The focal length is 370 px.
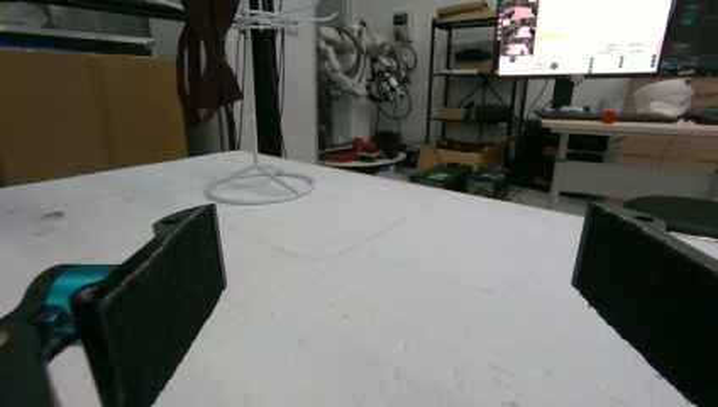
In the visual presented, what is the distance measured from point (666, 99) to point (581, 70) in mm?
316

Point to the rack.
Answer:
[254,109]

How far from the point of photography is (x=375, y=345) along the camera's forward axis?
19.6cm

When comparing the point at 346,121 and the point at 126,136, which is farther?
the point at 346,121

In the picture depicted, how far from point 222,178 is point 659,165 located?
2.183 metres

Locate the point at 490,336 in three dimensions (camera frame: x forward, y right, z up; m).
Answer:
(0.202, 0.072, -0.074)

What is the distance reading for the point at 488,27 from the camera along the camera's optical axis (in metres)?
3.052

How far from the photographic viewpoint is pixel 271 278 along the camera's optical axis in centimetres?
26.3

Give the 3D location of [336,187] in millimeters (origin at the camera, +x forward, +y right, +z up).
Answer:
(481, -29, 20)

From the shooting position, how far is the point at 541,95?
2837 millimetres

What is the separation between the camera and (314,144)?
9.017ft

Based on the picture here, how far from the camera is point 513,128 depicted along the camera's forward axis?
9.541 ft

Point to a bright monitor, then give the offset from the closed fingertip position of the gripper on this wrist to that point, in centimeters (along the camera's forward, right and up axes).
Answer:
(585, 33), offset (132.8, 88.4, 67.6)

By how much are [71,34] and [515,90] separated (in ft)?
9.299

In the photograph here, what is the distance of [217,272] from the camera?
96 mm

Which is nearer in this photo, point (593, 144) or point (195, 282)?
point (195, 282)

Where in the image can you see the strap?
(207, 58)

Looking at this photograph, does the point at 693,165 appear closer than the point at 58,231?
No

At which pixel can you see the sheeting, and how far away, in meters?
[381, 280], 0.259 meters

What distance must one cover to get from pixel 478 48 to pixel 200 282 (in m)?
3.441

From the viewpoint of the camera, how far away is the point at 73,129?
1.567m
